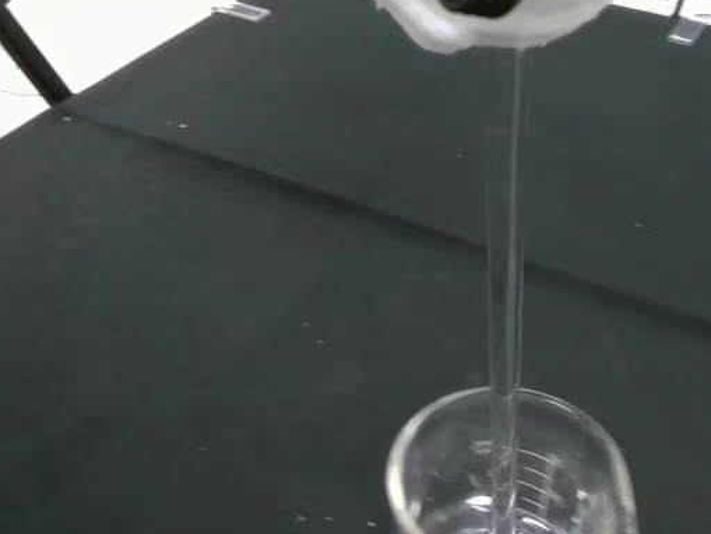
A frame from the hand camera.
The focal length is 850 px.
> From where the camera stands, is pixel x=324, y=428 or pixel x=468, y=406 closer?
That would be pixel x=468, y=406.
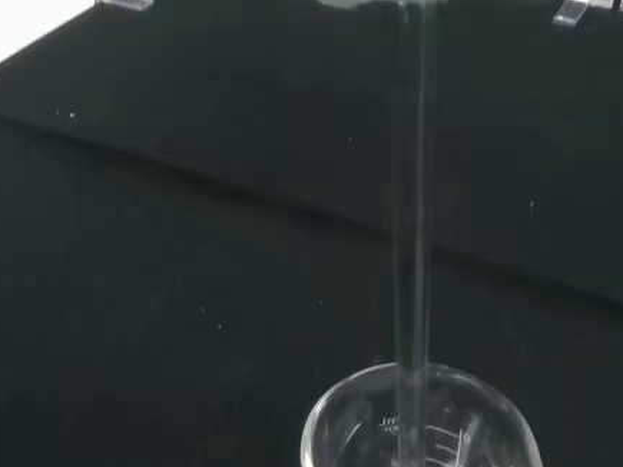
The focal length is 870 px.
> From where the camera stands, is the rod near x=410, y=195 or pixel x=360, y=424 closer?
That would be pixel x=360, y=424.
